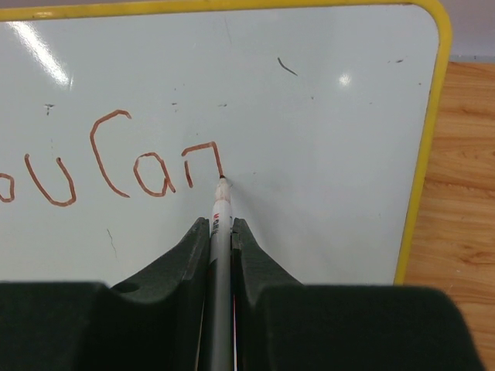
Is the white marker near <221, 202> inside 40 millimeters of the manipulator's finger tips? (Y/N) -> Y.
